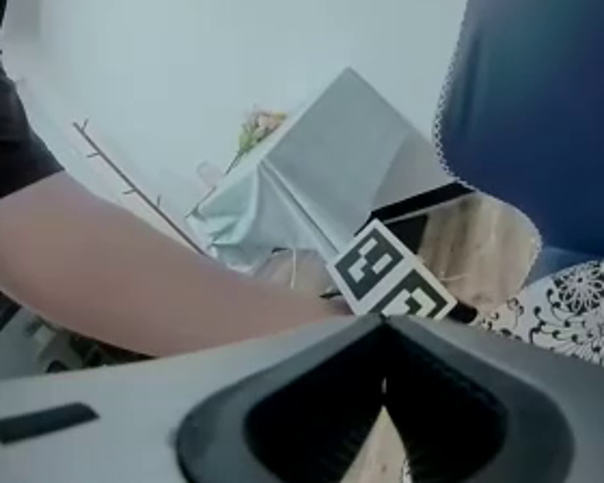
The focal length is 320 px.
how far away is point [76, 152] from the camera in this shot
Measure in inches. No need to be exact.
I'd estimate 94 in.
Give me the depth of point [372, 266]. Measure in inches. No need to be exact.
11 in from the camera.
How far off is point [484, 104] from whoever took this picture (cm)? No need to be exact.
Approximately 29 cm.
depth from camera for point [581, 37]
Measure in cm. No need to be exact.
Close to 17 cm.
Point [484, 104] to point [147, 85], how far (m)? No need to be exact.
I'd say 1.98 m.
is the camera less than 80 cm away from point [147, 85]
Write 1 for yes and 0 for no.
0
